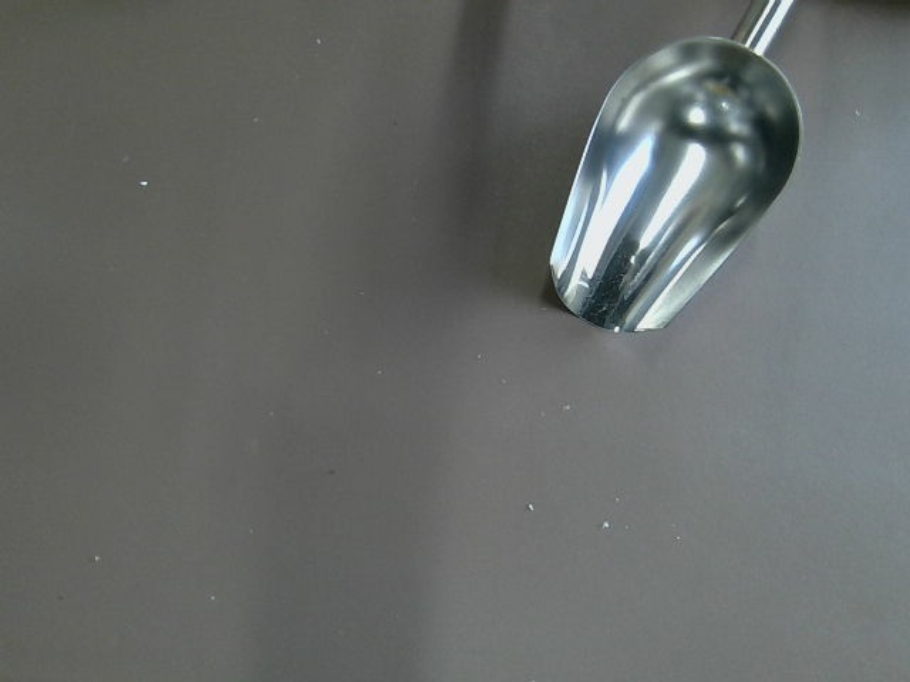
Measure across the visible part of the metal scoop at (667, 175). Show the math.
True size ≈ 14.7 cm
Endpoints: (565, 303), (762, 57)
Apparent size = √((762 - 565)² + (303 - 57)²) = 315 px
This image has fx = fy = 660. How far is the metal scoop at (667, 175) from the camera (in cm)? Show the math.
Depth = focal length × true size / apparent size = 660 × 14.7 / 315 = 30.8 cm
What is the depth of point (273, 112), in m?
0.368
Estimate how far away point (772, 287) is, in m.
0.352
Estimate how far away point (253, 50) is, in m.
0.371
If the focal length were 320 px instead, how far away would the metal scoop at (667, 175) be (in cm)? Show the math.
Depth = focal length × true size / apparent size = 320 × 14.7 / 315 = 14.9 cm
